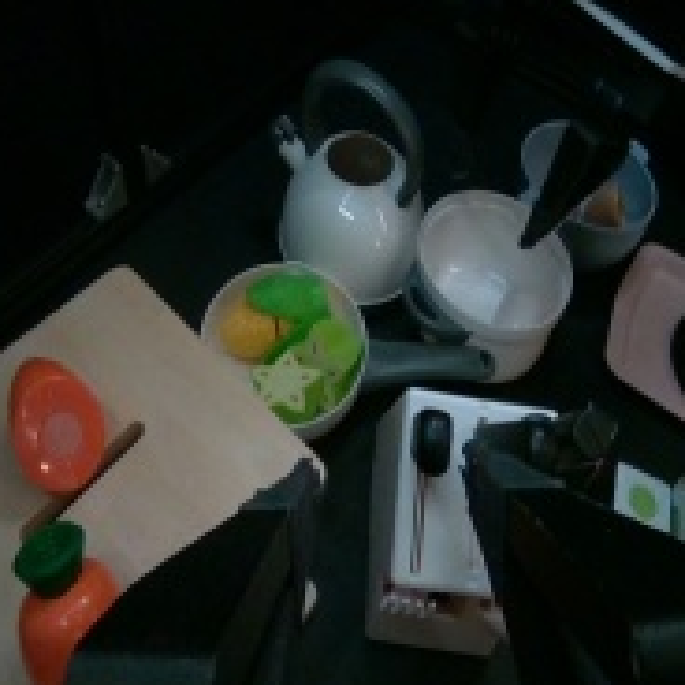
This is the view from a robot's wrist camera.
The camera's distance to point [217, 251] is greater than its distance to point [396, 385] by 7.8 cm.
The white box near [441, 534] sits 25.2 cm from the camera.
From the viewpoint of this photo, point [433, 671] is 33.9 cm away.
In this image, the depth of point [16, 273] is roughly 45.5 cm.
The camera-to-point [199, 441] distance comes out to 27.4 cm.
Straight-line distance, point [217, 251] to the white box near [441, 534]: 32.7 cm.
